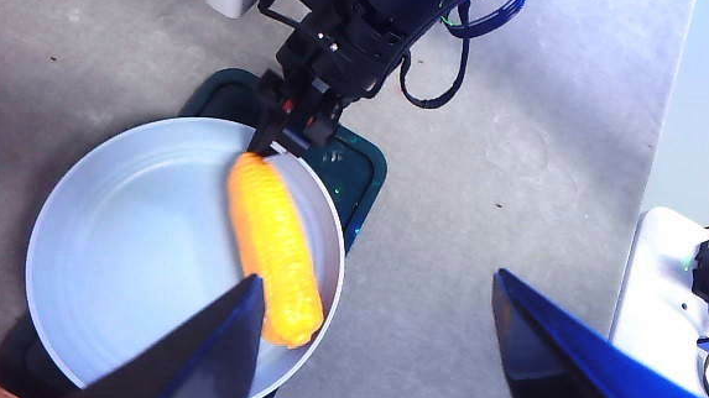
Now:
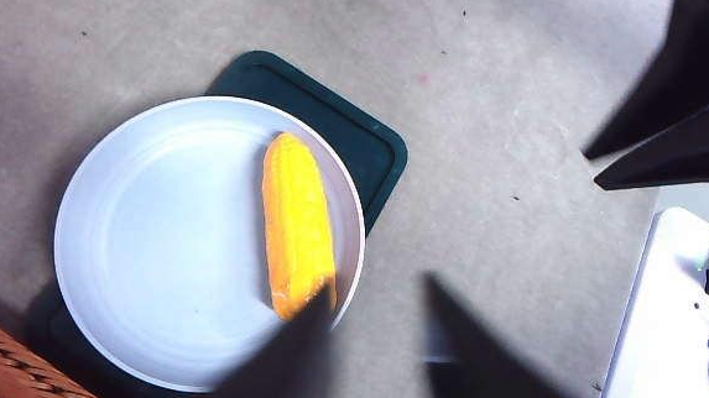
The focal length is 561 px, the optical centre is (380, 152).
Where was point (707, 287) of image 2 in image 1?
[694, 287]
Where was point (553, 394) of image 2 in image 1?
on the gripper
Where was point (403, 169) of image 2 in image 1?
[383, 182]
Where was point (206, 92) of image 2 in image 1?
[178, 112]
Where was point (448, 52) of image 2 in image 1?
[425, 61]
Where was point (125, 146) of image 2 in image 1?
[97, 172]
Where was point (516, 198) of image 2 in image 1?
[498, 205]
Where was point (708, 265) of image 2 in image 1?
[694, 264]
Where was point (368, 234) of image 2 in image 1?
[348, 251]
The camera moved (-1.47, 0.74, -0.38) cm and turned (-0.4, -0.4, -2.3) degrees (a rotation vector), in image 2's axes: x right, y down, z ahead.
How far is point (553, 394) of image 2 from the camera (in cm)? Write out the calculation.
Same point in image 1: it moves with the camera, so can't triangulate
Depth by eye ~ 7.6 cm
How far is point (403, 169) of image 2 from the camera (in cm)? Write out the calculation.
Same point in image 1: (383, 182)
Lens distortion: small
Corrected for the turn = (383, 182) rotated by (0.4, 0.4, 2.3) degrees = (386, 178)
Parallax in x = 386 - 403 = -17 px
Pixels from centre = 386 - 380 = 6 px
Depth = (focal length * move right - pixels from centre * move ahead) / parallax = (561 * (-1.47) - 6 * (-0.38)) / (-17) = (-824.67 - (-2.28)) / (-17) = -822.39 / (-17) = 48.4 cm
